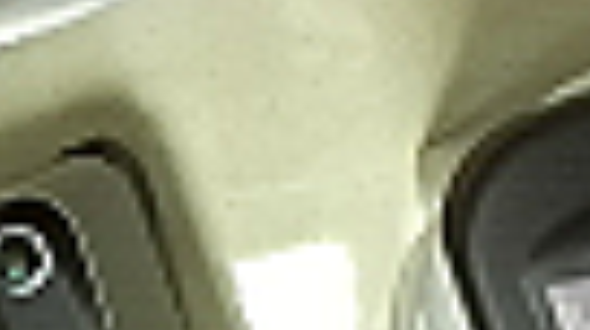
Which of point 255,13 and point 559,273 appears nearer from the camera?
point 559,273

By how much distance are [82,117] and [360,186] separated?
32.4 cm

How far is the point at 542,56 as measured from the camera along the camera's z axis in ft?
2.812

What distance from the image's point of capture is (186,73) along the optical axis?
2.880 ft

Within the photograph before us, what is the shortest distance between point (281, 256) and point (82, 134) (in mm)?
268

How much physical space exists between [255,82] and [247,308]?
0.251 m

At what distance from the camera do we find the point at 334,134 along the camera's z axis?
0.862 metres

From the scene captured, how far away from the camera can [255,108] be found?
0.866 m

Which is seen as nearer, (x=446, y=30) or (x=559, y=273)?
(x=559, y=273)

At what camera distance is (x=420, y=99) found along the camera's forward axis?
0.861m

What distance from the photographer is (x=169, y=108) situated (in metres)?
0.879

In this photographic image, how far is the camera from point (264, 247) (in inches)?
34.21

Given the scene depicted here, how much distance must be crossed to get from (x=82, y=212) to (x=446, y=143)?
38.0cm

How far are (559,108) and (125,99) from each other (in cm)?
68.9

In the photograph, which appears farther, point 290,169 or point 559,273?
point 290,169

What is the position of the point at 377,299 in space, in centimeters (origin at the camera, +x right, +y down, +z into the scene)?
(8.9, 14.7, 85.3)

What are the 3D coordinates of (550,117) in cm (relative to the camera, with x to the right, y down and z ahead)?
(7.8, -1.4, 25.3)

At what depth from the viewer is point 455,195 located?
26.3cm

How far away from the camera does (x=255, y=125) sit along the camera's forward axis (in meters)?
0.866

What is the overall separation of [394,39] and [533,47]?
0.466 ft

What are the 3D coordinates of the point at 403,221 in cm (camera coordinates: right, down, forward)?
(11.5, 6.2, 85.7)
